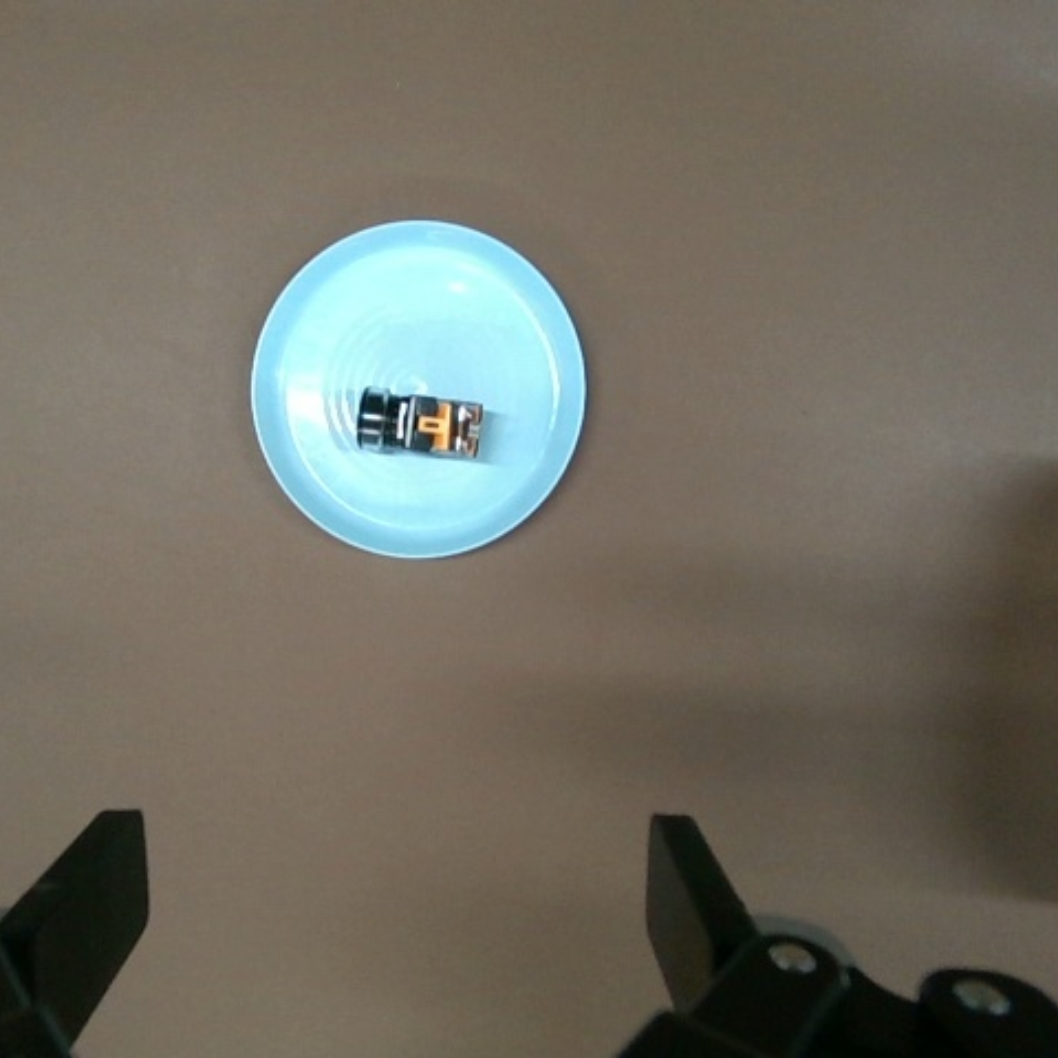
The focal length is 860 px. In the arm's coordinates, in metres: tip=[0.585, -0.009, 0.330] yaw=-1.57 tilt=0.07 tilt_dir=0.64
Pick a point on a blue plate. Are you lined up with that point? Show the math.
Blue plate: pixel (415, 307)
Spot straight below the gripper: (457, 625)
Gap right in the picture ≈ -0.019 m
Gap up in the picture ≈ 0.182 m
Picture right, in the arm's axes = (cos(yaw), sin(yaw)) = (cos(-1.57), sin(-1.57)) = (0.001, -1.000)
Picture up, in the arm's axes = (-sin(yaw), cos(yaw)) = (1.000, 0.001)
Move = gap right × picture right + gap up × picture up = -0.019 × (0.001, -1.000) + 0.182 × (1.000, 0.001) = (0.182, 0.019) m
New position = tip + move = (0.585, -0.009) + (0.182, 0.019) = (0.767, 0.010) m
Distance to move = √(0.182² + 0.019²) = 0.183 m
Lined up (within 0.02 m)? 0.183 ≥ 0.02, so no
